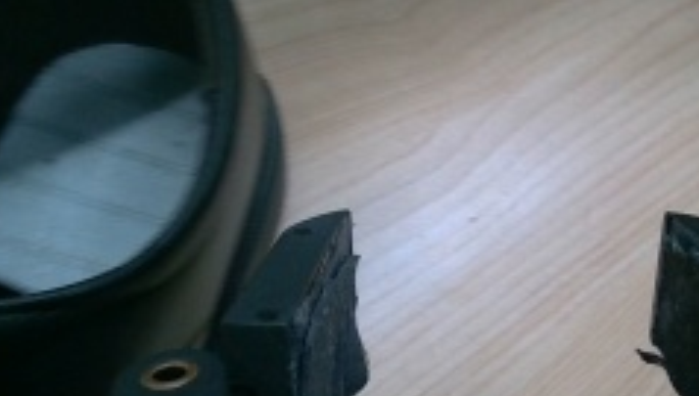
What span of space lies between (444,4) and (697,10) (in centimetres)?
12.1

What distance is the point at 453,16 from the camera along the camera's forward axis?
0.256 meters

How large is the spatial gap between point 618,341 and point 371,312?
0.082 m

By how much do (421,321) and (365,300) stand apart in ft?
0.060

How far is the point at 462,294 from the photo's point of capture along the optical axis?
20.0 centimetres

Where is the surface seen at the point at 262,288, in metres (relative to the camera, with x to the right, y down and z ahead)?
(-0.011, 0.012, 0.083)

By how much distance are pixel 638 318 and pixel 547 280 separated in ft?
0.112

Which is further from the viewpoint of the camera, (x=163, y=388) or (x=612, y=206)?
(x=612, y=206)

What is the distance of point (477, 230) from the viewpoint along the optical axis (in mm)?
212

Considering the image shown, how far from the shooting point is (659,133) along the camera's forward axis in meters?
0.241

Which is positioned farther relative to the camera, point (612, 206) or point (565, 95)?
point (565, 95)

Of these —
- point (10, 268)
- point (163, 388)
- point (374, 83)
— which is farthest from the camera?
point (374, 83)

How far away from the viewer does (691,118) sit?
246mm

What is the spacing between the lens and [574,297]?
0.668 ft

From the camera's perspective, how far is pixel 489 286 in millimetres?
203

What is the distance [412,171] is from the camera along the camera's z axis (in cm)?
22.0

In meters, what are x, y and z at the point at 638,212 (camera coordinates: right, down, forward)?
(0.106, 0.005, 0.222)

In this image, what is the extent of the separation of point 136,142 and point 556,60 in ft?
0.520

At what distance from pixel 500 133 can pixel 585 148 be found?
0.034m

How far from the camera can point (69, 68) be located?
0.223 metres

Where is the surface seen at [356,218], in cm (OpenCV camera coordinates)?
(0.3, 0.7, 21.0)

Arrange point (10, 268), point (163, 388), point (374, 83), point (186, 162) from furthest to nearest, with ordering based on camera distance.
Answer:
point (374, 83)
point (186, 162)
point (10, 268)
point (163, 388)

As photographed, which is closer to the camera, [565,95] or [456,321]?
[456,321]
